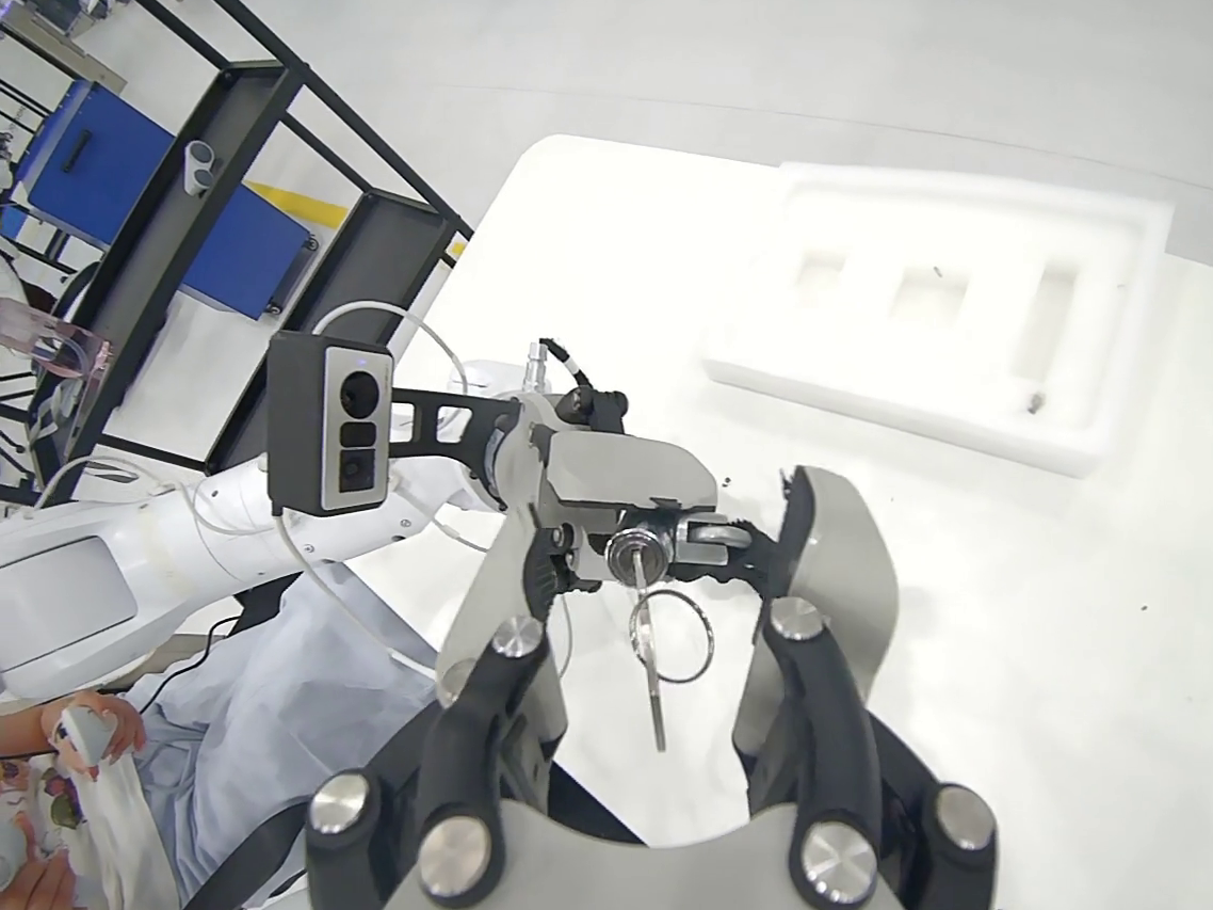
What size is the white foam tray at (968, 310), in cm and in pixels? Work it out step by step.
Physical size ≈ 30.3 cm
Edges: (760, 243), (1140, 345)
Size in the image = √((1140 - 760)² + (345 - 243)²) = 393 px
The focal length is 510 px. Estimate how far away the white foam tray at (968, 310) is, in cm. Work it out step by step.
Depth = focal length · physical size / size in the image = 510 · 30.3 / 393 = 39.3 cm
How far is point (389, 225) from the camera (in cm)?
113.6
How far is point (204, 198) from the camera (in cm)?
70.7
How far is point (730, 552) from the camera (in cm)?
17.0
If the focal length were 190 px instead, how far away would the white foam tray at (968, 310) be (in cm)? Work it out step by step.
Depth = focal length · physical size / size in the image = 190 · 30.3 / 393 = 14.6 cm
